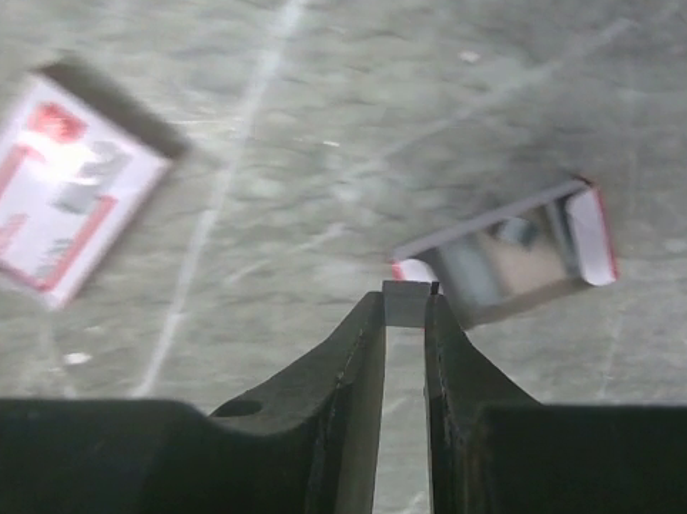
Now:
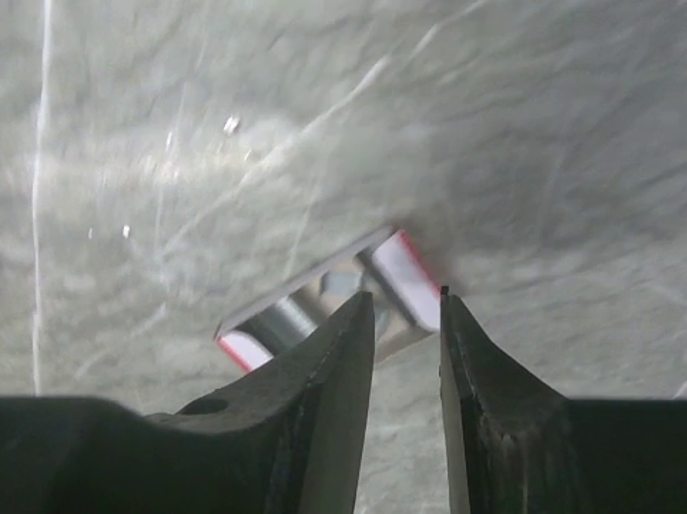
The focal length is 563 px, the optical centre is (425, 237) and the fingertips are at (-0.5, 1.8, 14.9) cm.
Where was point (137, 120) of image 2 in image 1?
[383, 34]
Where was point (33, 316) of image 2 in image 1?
[205, 215]
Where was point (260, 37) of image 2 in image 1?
out of view
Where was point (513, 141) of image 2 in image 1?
out of view
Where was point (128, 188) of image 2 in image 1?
[353, 99]
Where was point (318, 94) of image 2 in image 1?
[558, 42]
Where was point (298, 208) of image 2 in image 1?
[501, 148]
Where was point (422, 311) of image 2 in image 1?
[589, 264]
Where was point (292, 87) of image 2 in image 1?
[537, 30]
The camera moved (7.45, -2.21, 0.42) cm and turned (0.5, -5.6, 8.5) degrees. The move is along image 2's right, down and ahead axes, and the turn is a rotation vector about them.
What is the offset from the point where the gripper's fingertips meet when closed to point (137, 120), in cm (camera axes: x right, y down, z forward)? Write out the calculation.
In image 1: (383, 34)
Lens distortion: small
Corrected for the turn = (383, 34) rotated by (-0.5, 5.6, -8.5) degrees = (409, 45)
Shift in x = 409 - 137 = 272 px
Pixels from centre = 409 - 425 = -16 px
Depth = (focal length * move right - pixels from centre * move ahead) / shift = (563 * 7.45 - (-16) * 0.42) / 272 = (4194.35 - (-6.72)) / 272 = 4201.07 / 272 = 15.4 cm
Right of the camera ~ -8.0 cm
Down from the camera ~ -3.3 cm
Offset = (right, down, depth) - fingertips = (-8.0, -3.3, 15.4) - (-0.5, 1.8, 14.9) = (-7.5, -5.1, 0.5) cm
If I closed now, would that point be between the fingertips? no
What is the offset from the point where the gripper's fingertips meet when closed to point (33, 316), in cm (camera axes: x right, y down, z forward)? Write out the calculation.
In image 1: (205, 215)
Lens distortion: small
Corrected for the turn = (205, 215) rotated by (-0.5, 5.6, -8.5) degrees = (266, 248)
Shift in x = 266 - 33 = 233 px
Pixels from centre = 266 - 425 = -159 px
Depth = (focal length * move right - pixels from centre * move ahead) / shift = (563 * 7.45 - (-159) * 0.42) / 233 = (4194.35 - (-66.78)) / 233 = 4261.13 / 233 = 18.3 cm
Right of the camera ~ -12.9 cm
Down from the camera ~ 2.6 cm
Offset = (right, down, depth) - fingertips = (-12.9, 2.6, 18.3) - (-0.5, 1.8, 14.9) = (-12.4, 0.8, 3.4) cm
If I closed now, would that point be between the fingertips? no
